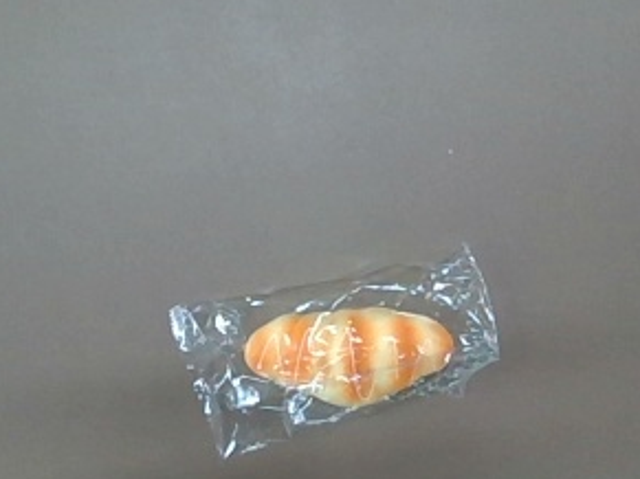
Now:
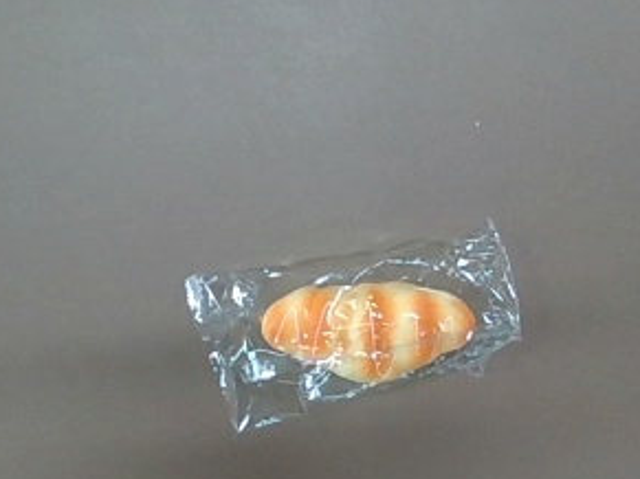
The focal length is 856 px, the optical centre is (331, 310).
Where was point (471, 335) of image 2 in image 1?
[450, 357]
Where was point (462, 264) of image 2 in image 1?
[439, 288]
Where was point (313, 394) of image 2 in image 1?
[297, 419]
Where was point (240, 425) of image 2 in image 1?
[226, 451]
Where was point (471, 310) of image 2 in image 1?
[449, 333]
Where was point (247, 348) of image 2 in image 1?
[231, 375]
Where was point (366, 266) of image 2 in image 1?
[344, 293]
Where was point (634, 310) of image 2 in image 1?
[610, 330]
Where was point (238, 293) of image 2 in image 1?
[221, 322]
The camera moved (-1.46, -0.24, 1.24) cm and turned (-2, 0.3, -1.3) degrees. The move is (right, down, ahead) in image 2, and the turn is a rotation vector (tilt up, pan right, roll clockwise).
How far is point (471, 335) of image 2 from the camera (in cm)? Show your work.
Same point in image 1: (450, 357)
Lens distortion: small
Corrected for the turn = (450, 357) rotated by (2, -0.3, 1.3) degrees = (445, 330)
Parallax in x = 445 − 471 = -26 px
Pixels from centre = 445 − 331 = 114 px
Depth = (focal length × move right − pixels from centre × move ahead) / parallax = (856 × (-1.46) − 114 × 1.24) / (-26) = (-1249.76 − 141.36) / (-26) = -1391.12 / (-26) = 53.5 cm
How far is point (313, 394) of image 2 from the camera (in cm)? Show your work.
Same point in image 1: (297, 419)
Lens distortion: small
Corrected for the turn = (297, 419) rotated by (2, -0.3, 1.3) degrees = (291, 388)
Parallax in x = 291 − 313 = -22 px
Pixels from centre = 291 − 331 = -40 px
Depth = (focal length × move right − pixels from centre × move ahead) / parallax = (856 × (-1.46) − (-40) × 1.24) / (-22) = (-1249.76 − (-49.6)) / (-22) = -1200.16 / (-22) = 54.6 cm
